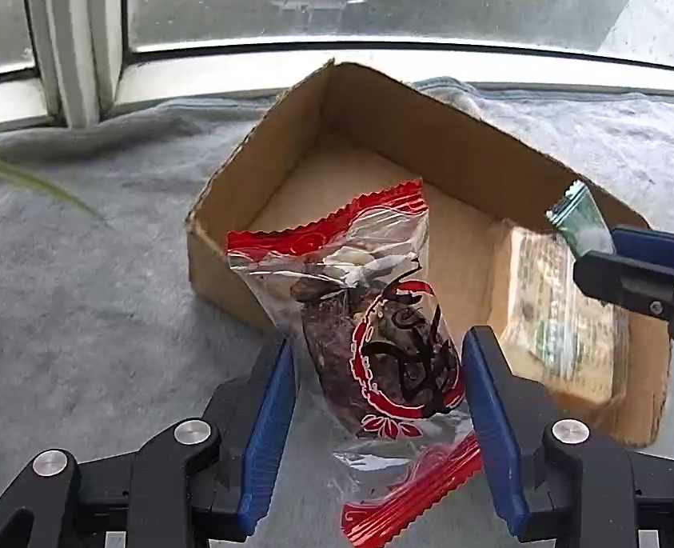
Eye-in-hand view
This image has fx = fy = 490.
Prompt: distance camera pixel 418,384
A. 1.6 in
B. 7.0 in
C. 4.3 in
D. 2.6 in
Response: C. 4.3 in

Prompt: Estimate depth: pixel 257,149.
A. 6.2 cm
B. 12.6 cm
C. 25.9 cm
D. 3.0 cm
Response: C. 25.9 cm

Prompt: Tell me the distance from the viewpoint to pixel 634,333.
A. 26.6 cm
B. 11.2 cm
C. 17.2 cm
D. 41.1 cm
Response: A. 26.6 cm

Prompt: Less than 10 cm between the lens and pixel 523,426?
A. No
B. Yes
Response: B. Yes

